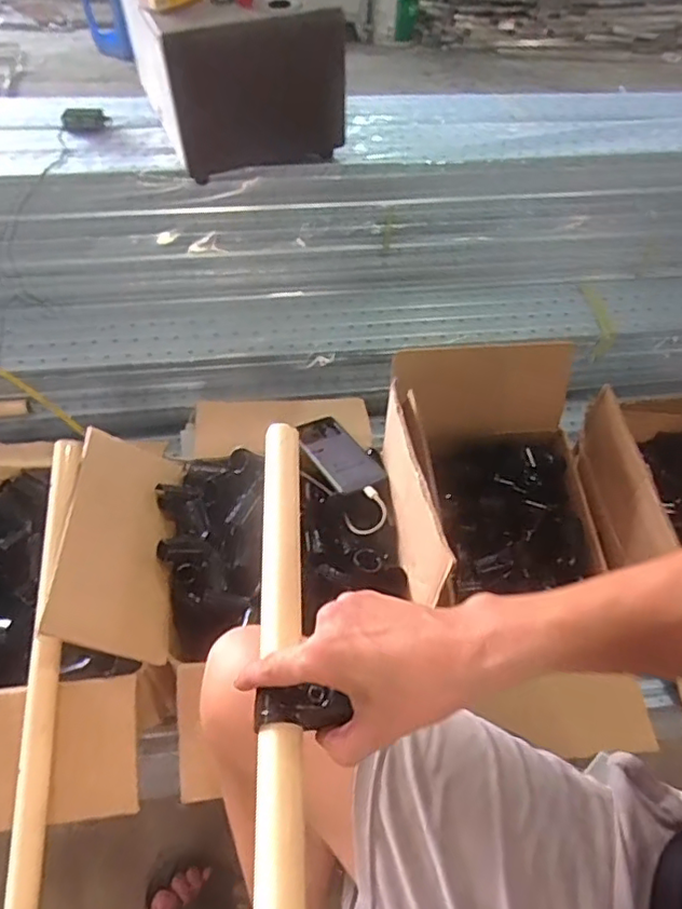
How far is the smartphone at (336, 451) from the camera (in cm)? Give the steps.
Edges: (310, 422), (367, 488)
Real size parallel to the image plane ~ 12.3 cm
Apparent size = sqrt((367 - 310)**2 + (488 - 422)**2) = 87 px
Focal length ~ 630 px
Depth = focal length * real size / apparent size = 630 * 12.3 / 87 = 89.1 cm
